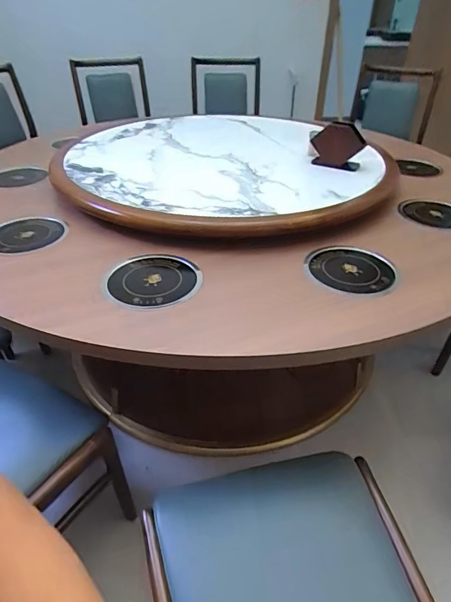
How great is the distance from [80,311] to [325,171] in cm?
92.6

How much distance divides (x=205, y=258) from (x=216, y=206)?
0.537ft

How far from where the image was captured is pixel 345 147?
4.436 feet

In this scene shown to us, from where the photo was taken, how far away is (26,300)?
83.6 cm

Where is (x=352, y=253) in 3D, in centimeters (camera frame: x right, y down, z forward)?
(31.6, -11.8, 100.1)

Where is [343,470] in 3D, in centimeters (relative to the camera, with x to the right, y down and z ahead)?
(25.9, 37.2, 88.2)

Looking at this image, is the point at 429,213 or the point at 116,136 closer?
the point at 429,213

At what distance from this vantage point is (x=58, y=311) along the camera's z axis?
31.59 inches

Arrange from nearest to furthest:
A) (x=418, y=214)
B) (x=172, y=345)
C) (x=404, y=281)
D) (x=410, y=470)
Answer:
(x=172, y=345) < (x=404, y=281) < (x=418, y=214) < (x=410, y=470)

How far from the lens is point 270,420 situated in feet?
4.877

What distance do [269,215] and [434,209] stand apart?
626 millimetres

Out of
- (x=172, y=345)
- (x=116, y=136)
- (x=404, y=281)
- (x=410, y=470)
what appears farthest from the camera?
(x=410, y=470)

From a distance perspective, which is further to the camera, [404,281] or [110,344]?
[404,281]

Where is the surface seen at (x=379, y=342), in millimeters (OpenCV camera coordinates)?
(287, 77, 752)

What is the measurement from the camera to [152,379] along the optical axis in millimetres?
1503

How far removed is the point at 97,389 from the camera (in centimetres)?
151.7

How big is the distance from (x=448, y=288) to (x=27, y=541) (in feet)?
2.919

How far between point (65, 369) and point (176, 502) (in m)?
0.824

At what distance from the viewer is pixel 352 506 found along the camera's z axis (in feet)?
2.793

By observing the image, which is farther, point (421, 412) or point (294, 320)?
point (421, 412)

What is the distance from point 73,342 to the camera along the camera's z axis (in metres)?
0.743

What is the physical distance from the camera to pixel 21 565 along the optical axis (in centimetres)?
22.9

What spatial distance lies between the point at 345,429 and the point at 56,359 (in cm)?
129.8
